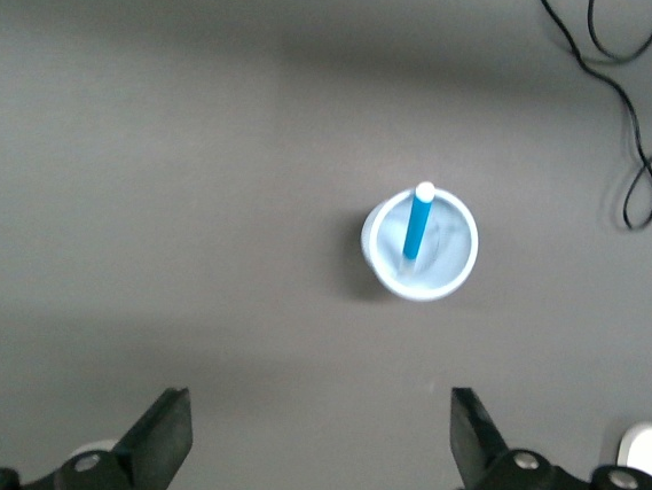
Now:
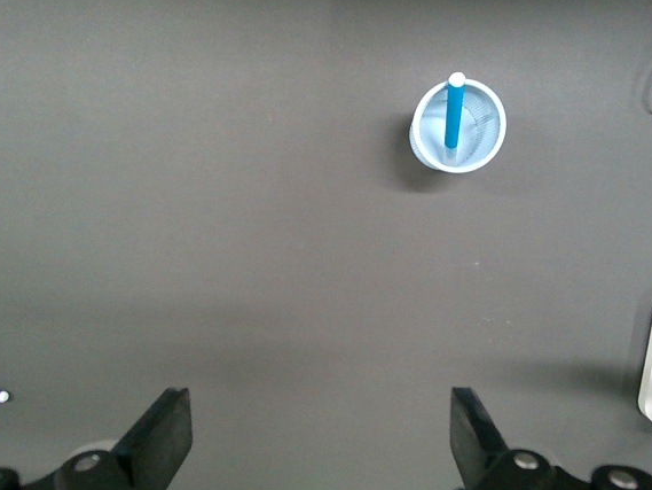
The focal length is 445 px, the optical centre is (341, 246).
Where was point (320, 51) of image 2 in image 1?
[262, 130]
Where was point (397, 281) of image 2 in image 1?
[338, 405]
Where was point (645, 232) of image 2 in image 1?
[612, 356]
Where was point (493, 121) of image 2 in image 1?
[461, 237]
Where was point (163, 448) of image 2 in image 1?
on the gripper
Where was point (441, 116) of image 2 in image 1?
[400, 218]
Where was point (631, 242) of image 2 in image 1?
[598, 367]
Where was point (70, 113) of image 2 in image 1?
out of view
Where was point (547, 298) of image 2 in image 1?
[508, 428]
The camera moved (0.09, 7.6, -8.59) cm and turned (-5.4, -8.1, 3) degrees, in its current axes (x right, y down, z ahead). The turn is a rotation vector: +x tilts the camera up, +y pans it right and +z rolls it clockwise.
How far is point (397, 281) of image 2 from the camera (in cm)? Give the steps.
Same point in image 1: (338, 405)
Lens distortion: small
Corrected for the turn = (338, 405) rotated by (5.4, 8.1, -3) degrees = (408, 359)
Disparity in y = 359 - 281 = 78 px
Pixels from centre = 359 - 246 = 113 px
Depth = (focal length * move down - pixels from centre * move ahead) / disparity = (445 * 7.6 - 113 * (-8.59)) / 78 = (3382 - (-970.67)) / 78 = 4352.67 / 78 = 55.8 cm
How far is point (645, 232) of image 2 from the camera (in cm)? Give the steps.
Same point in image 1: (612, 356)
Lens distortion: small
Corrected for the turn = (612, 356) rotated by (5.4, 8.1, -3) degrees = (706, 304)
Disparity in y = 304 - 232 = 72 px
Pixels from centre = 304 - 246 = 58 px
Depth = (focal length * move down - pixels from centre * move ahead) / disparity = (445 * 7.6 - 58 * (-8.59)) / 72 = (3382 - (-498.22)) / 72 = 3880.22 / 72 = 53.9 cm
